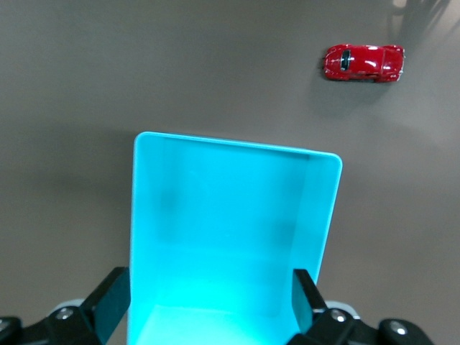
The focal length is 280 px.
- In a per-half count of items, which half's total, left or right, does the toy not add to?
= left
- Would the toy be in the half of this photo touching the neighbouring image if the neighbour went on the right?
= yes
